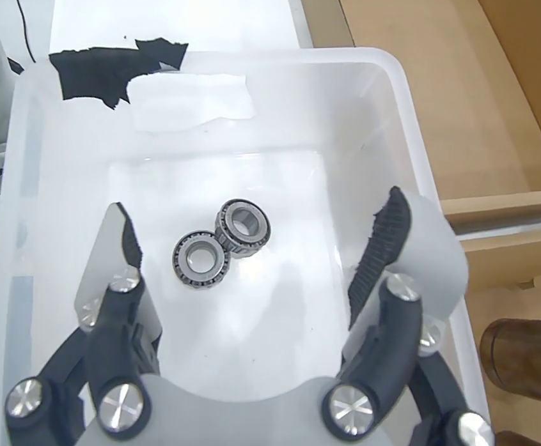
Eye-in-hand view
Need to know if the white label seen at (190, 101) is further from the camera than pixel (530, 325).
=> no
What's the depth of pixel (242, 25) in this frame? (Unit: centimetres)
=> 27
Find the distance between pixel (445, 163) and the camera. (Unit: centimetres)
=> 25
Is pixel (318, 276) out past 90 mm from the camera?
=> yes
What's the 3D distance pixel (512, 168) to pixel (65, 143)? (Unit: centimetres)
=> 35
